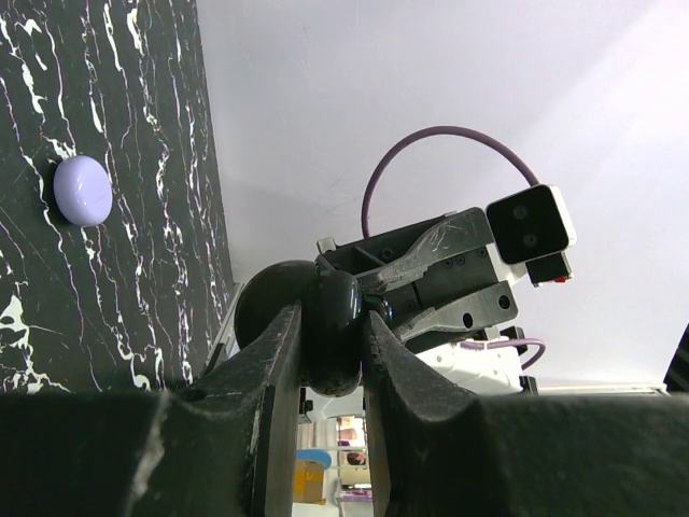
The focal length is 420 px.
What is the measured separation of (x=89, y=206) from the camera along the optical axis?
11.38 inches

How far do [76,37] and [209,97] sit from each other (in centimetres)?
37.4

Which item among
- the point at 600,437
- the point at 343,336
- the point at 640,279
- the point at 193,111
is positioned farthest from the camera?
the point at 640,279

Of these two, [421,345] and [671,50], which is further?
[671,50]

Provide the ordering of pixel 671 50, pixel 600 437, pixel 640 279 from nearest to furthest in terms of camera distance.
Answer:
pixel 600 437, pixel 671 50, pixel 640 279

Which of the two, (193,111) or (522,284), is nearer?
(193,111)

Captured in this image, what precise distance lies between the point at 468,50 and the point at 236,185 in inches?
17.25

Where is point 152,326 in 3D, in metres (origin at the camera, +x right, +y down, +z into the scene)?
(-0.188, 0.066, 0.427)

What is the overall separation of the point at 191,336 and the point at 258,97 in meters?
0.393

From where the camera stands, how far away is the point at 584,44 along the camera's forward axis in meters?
0.650

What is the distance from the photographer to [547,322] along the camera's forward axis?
836 mm

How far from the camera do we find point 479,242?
235mm

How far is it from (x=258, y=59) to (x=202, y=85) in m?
0.101

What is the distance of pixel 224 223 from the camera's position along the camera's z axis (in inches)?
28.59

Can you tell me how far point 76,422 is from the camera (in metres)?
0.036

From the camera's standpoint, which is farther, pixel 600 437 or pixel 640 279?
pixel 640 279

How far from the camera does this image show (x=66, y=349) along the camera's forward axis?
0.289m

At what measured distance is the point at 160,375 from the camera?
445mm

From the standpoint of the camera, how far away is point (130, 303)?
384 mm

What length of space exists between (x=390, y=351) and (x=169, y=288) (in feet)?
1.387

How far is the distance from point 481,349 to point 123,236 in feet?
1.221

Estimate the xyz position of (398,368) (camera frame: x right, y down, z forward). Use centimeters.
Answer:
(1.3, 2.3, 9.1)

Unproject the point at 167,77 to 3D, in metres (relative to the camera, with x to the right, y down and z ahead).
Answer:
(-0.197, -0.214, 0.486)
